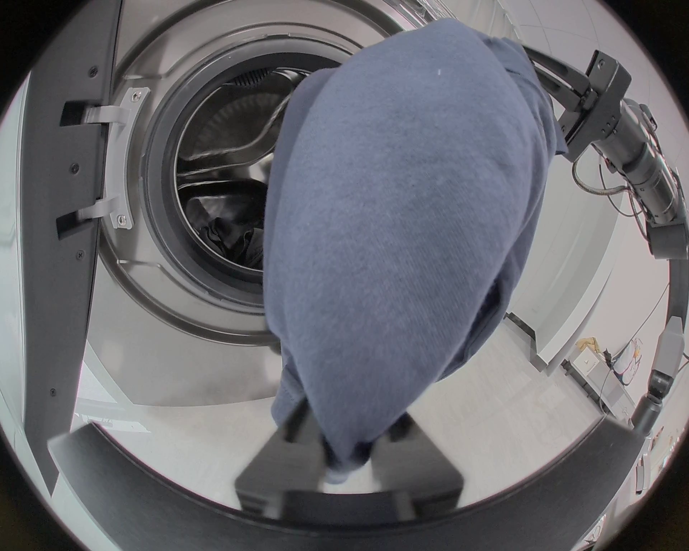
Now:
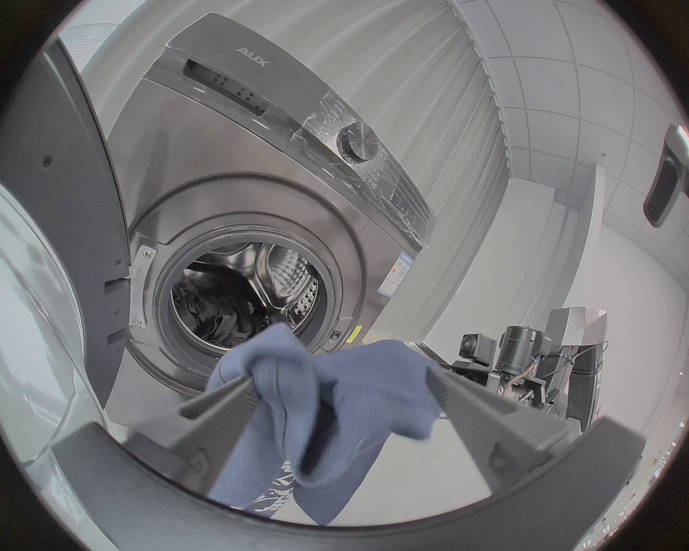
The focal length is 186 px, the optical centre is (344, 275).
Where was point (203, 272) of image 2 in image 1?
[226, 195]
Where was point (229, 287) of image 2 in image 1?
[258, 209]
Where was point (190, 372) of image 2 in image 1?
[213, 305]
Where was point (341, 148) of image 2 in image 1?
out of view
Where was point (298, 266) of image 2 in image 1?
hidden
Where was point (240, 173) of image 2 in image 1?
out of view
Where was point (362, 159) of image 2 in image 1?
out of view
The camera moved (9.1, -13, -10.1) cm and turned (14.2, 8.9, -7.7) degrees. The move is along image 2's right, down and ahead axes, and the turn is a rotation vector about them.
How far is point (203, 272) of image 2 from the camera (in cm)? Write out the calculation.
In image 1: (226, 195)
Lens distortion: too large to triangulate
Depth ≈ 47.5 cm
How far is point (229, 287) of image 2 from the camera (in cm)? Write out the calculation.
In image 1: (258, 209)
Lens distortion: too large to triangulate
Depth ≈ 53.0 cm
